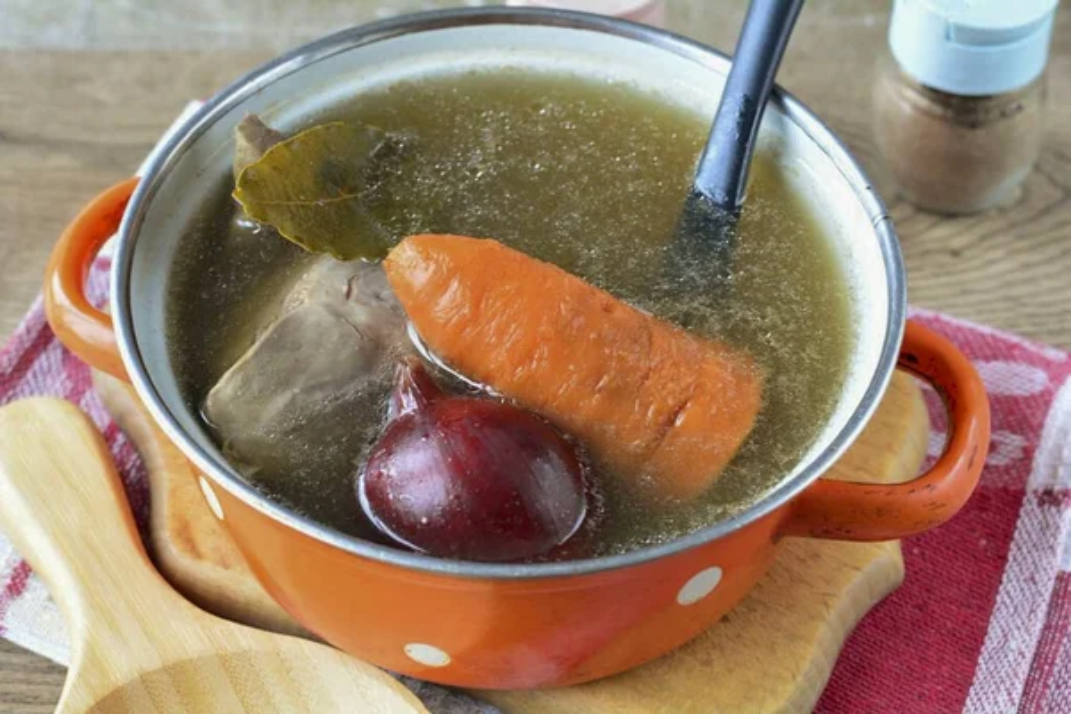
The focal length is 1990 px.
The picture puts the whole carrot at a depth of 52.8 cm.
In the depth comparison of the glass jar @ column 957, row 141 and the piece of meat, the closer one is the piece of meat.
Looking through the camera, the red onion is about 49.8 cm away.
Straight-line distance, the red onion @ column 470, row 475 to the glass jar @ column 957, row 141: 28.3 cm.
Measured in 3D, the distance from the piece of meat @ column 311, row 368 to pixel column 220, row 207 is 7.4 cm.
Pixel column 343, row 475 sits 52.4 cm from the camera.
